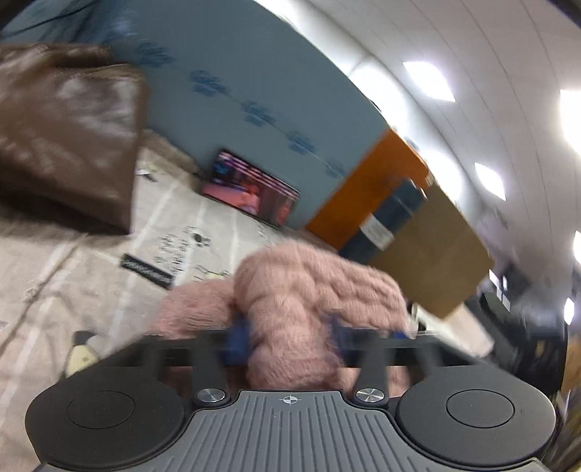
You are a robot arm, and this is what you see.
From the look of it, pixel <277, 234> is 17.0 inches from the camera.
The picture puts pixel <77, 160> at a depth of 5.5 inches.
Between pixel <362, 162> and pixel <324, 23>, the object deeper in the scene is pixel <324, 23>.
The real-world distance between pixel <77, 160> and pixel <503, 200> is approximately 224.3 inches.
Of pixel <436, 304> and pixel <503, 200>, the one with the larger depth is pixel <503, 200>.
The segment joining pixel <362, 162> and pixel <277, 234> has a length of 9.2 inches.
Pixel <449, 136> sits 156.6 inches from the camera.
